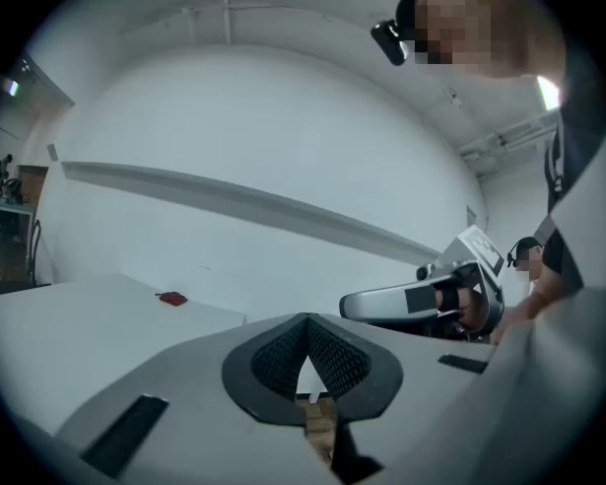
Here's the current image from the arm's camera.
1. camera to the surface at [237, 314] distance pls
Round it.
30 inches
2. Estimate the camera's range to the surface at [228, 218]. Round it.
31 inches
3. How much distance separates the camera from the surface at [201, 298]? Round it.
29 inches
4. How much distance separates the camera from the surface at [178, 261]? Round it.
28 inches
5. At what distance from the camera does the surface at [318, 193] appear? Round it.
29 inches
